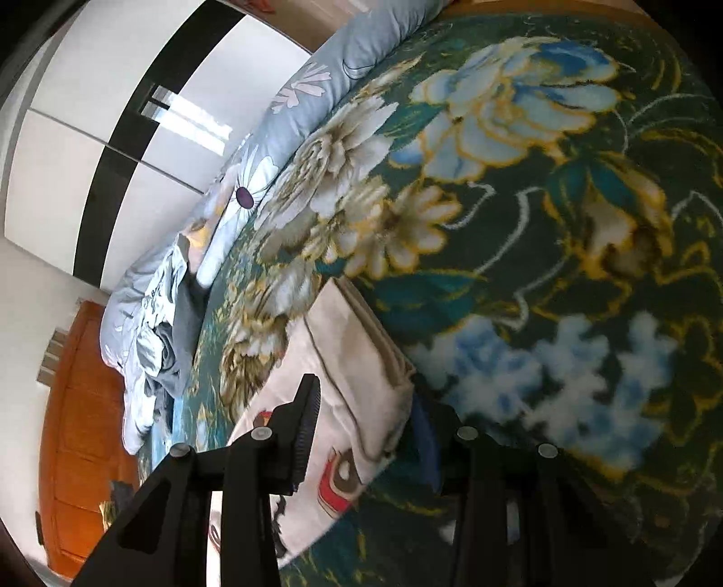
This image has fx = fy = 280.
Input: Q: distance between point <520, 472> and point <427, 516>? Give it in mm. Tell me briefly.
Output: A straight line from point <520, 472> to point <427, 516> would be 53 millimetres long.
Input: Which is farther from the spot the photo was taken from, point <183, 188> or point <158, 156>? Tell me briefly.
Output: When point <183, 188> and point <158, 156> are compared by camera distance, the farther is point <183, 188>.
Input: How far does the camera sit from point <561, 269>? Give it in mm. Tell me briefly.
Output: The depth of point <561, 269> is 86 millimetres.
